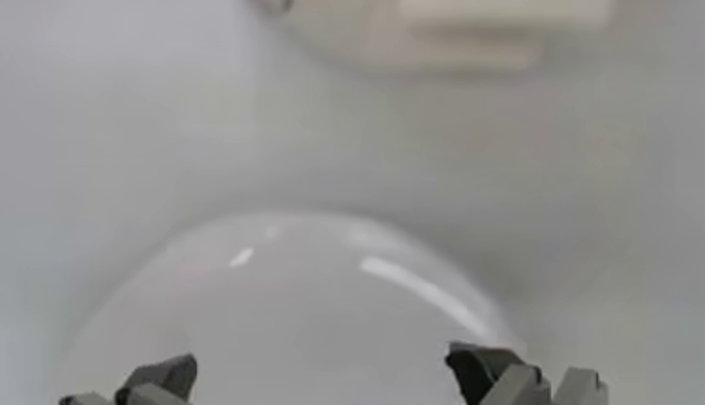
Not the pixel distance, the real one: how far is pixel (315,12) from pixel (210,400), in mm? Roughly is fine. 250 mm
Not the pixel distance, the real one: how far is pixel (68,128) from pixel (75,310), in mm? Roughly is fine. 124 mm
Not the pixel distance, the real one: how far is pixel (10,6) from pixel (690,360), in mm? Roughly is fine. 527 mm
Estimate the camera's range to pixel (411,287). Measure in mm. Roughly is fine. 404 mm
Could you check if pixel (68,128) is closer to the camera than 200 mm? no
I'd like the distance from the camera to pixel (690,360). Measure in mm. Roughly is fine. 434 mm
